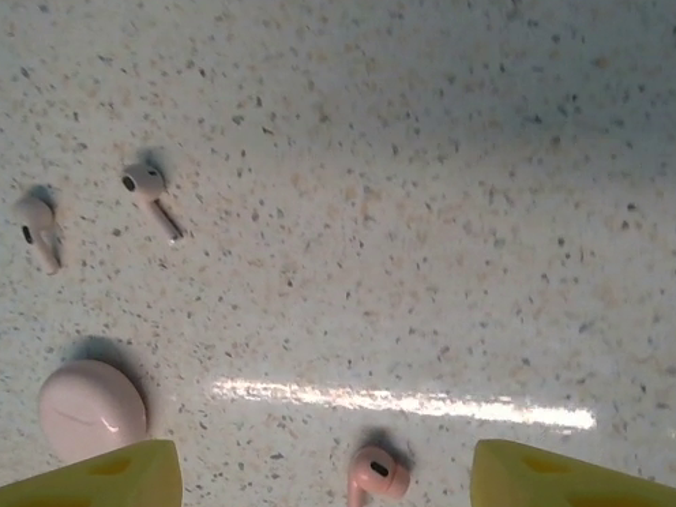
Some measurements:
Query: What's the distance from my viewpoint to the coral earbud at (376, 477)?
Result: around 18.4 centimeters
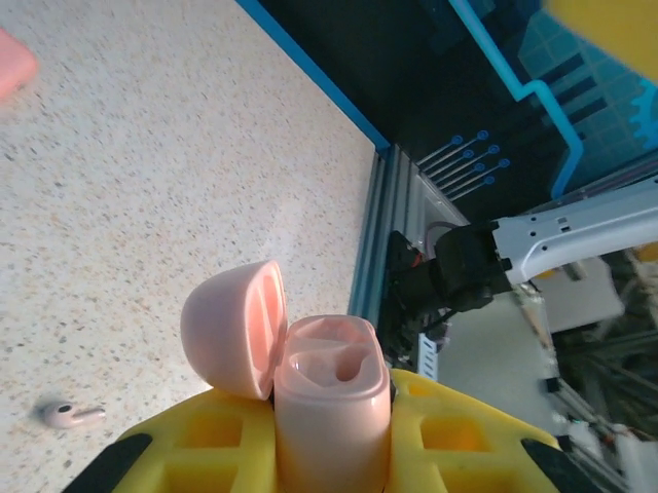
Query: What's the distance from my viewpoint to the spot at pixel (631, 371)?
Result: around 313.5 centimeters
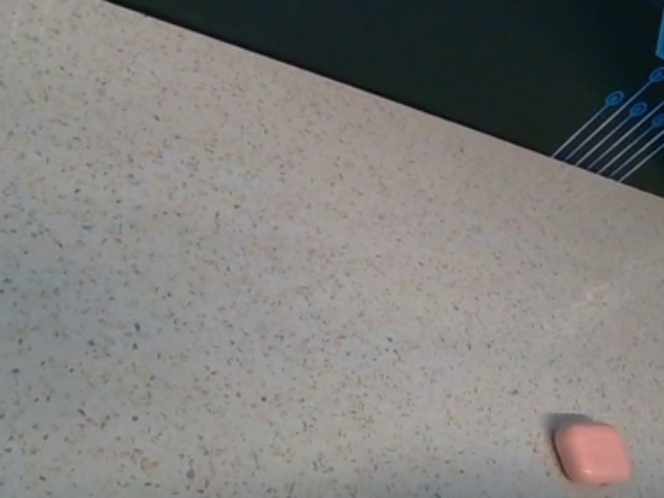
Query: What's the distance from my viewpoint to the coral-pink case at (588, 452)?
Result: around 45.4 centimeters
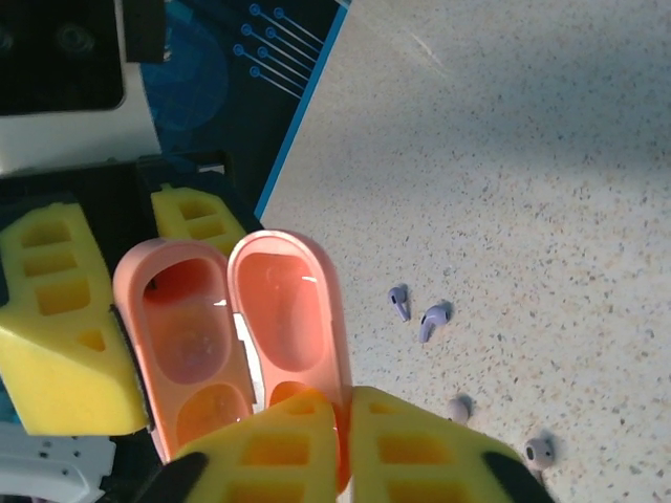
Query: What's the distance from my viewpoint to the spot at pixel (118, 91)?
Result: around 12.5 centimeters
